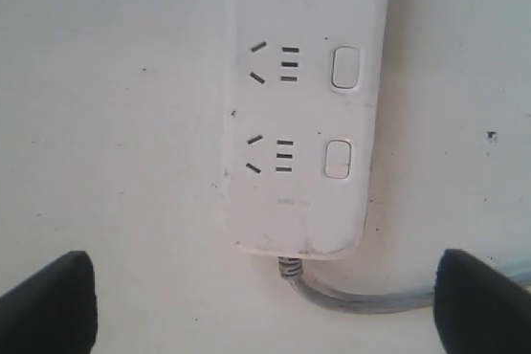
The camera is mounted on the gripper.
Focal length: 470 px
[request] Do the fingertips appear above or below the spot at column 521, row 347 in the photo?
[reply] above
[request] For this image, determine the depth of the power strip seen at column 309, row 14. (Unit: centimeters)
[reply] 20.5 cm
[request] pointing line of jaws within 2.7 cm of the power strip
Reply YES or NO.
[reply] NO
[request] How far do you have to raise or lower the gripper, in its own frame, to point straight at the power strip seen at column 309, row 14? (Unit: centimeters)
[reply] 5.8 cm up
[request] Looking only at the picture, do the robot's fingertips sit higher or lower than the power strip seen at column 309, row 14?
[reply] lower
